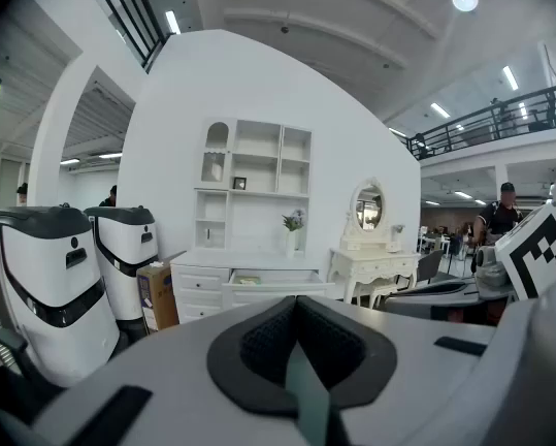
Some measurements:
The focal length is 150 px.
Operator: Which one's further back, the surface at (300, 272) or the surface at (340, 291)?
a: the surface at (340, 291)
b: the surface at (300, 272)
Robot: a
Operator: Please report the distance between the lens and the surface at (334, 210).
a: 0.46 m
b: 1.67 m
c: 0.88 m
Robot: b
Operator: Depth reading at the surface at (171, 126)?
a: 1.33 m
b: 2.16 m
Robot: a
